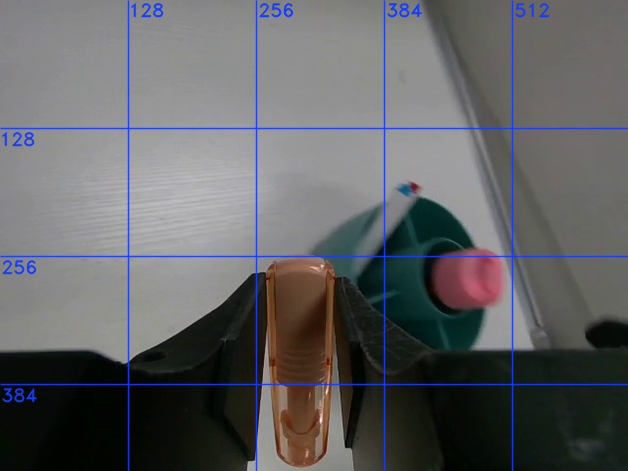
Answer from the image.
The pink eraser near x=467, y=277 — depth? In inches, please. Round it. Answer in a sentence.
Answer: The depth of the pink eraser near x=467, y=277 is 10 inches.
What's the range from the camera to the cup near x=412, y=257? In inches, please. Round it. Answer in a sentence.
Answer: The distance between the lens and the cup near x=412, y=257 is 12 inches.
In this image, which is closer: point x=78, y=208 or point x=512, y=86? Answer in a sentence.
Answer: Of point x=512, y=86 and point x=78, y=208, the one nearer the lens is point x=78, y=208.
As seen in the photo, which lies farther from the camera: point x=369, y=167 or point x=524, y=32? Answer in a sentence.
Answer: Of point x=369, y=167 and point x=524, y=32, the camera is farther from point x=524, y=32.
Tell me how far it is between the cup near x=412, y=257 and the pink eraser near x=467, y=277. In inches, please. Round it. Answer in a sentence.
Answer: Measured in 3D, the distance from the cup near x=412, y=257 to the pink eraser near x=467, y=277 is 2 inches.
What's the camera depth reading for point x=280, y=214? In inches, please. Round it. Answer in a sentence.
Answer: Relative to the camera, point x=280, y=214 sits at a depth of 15 inches.
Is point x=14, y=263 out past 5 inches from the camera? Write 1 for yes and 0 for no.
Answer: 1
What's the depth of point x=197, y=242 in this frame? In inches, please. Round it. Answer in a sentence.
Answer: The depth at point x=197, y=242 is 13 inches.
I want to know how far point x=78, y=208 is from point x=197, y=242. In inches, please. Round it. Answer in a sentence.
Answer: A string stretched from point x=78, y=208 to point x=197, y=242 would measure 4 inches.
